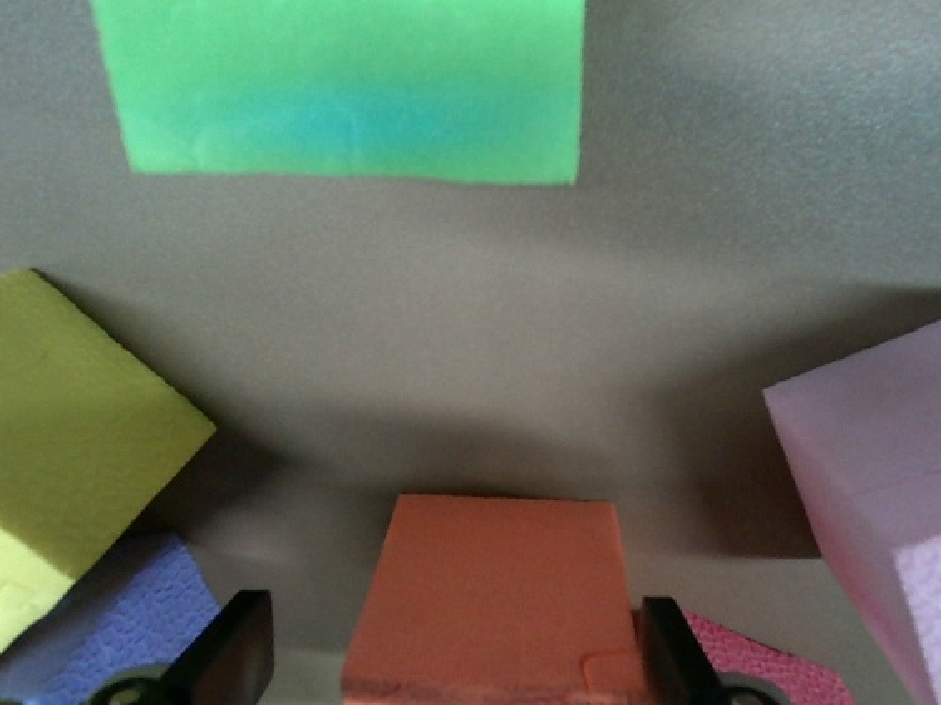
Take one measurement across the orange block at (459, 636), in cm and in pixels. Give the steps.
Real span ≈ 5.9 cm
Opposite edges: (353, 636), (637, 636)
Span in pixels = 637 - 353 = 284 px
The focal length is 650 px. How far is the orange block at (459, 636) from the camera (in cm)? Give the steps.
Distance from the camera = focal length * real span / span in pixels = 650 * 5.9 / 284 = 13.5 cm
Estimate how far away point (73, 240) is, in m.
0.15
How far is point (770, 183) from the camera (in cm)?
13.9
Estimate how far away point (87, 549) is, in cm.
12.4
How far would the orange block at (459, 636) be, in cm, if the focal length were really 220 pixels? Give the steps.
Distance from the camera = focal length * real span / span in pixels = 220 * 5.9 / 284 = 4.6 cm
